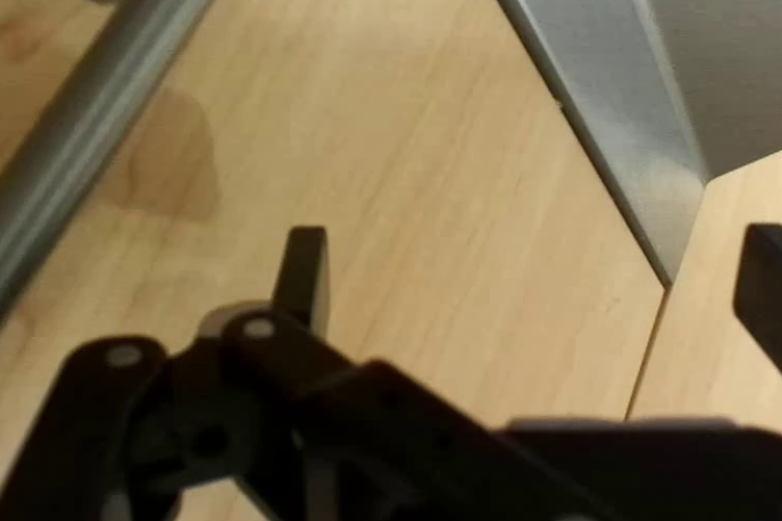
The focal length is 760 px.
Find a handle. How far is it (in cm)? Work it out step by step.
Pixel: (37, 170)
Opposite edges: (6, 167), (74, 214)
Apparent span = √((74 − 6)² + (214 − 167)²) = 83 px
Actual span ≈ 1.1 cm
Depth = focal length × actual span / apparent span = 760 × 1.1 / 83 = 10.1 cm
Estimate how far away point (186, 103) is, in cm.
15.8
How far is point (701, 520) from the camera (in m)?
0.082
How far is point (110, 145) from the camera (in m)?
0.112
